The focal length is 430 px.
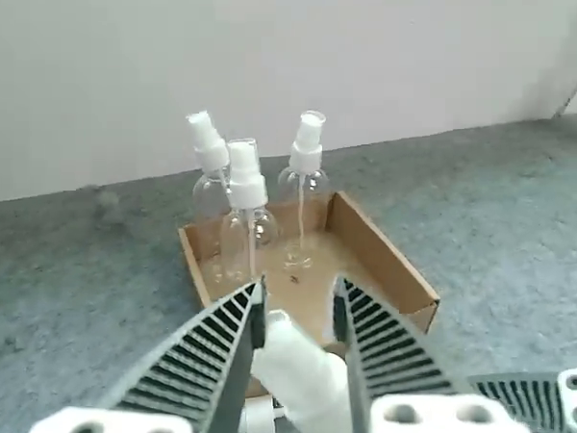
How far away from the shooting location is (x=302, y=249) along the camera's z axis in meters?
0.38

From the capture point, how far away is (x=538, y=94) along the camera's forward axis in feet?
2.21

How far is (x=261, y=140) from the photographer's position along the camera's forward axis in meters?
0.53

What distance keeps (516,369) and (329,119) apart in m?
0.36

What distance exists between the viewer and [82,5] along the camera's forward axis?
1.239 ft

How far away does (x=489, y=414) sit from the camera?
0.07m

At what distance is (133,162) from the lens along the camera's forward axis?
484 mm

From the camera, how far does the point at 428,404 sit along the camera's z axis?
0.08m

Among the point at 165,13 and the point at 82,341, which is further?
the point at 165,13

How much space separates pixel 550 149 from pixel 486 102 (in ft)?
0.51

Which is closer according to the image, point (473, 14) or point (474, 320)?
point (474, 320)

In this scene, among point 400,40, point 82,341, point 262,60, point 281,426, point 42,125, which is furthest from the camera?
point 400,40

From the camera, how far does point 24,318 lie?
32.8 centimetres

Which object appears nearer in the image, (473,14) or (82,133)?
(82,133)

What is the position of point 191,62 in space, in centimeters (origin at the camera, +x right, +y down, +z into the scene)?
(-9.8, -15.7, 44.5)

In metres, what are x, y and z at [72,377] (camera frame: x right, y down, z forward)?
(-0.144, 0.107, 0.290)

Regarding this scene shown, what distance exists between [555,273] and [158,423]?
1.228 ft

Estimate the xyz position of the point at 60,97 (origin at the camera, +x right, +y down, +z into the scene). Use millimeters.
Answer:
(-217, -113, 416)

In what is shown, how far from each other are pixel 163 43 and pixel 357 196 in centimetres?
24.2

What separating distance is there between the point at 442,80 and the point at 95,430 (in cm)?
60.4

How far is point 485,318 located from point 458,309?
0.02 metres

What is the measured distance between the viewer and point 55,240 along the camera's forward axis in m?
0.40

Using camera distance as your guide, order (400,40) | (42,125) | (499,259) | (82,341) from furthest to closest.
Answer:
(400,40) → (42,125) → (499,259) → (82,341)
